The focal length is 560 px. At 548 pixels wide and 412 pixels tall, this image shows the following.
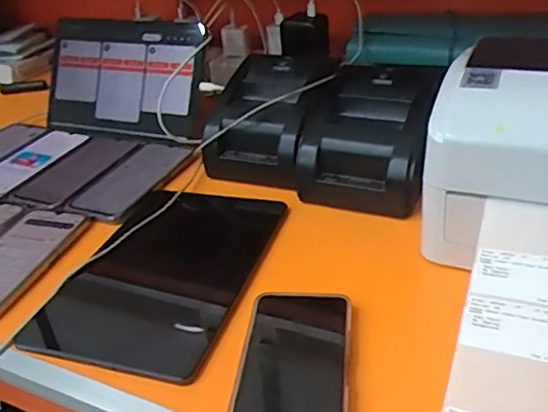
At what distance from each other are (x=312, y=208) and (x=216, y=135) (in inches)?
5.67

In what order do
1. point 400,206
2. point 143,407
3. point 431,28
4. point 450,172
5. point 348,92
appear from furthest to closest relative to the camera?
point 431,28
point 348,92
point 400,206
point 450,172
point 143,407

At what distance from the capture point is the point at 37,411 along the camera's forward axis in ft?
1.53

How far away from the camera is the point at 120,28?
773mm

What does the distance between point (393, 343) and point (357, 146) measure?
0.21 meters

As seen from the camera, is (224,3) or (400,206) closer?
(400,206)

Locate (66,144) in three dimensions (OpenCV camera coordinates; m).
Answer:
(-0.292, -0.087, 0.794)

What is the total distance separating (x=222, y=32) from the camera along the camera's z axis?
908mm

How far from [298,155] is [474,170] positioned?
0.671ft

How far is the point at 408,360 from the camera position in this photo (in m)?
0.46

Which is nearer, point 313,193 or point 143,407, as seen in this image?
point 143,407

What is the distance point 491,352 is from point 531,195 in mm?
134

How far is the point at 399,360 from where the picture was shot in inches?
17.84

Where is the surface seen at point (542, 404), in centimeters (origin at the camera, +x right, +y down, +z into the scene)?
(16.6, 12.2, 34.8)

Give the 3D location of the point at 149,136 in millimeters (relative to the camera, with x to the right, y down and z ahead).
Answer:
(-168, -94, 760)

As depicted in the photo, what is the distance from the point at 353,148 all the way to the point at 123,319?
1.08m

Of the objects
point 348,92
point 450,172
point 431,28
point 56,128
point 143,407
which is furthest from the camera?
point 56,128

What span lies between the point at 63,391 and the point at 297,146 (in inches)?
13.11

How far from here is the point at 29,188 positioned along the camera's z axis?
69.5cm

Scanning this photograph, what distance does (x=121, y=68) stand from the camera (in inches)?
31.76

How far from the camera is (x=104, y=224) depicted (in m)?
0.62

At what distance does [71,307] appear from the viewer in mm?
1418

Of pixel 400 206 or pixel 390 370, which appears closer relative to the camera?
pixel 390 370
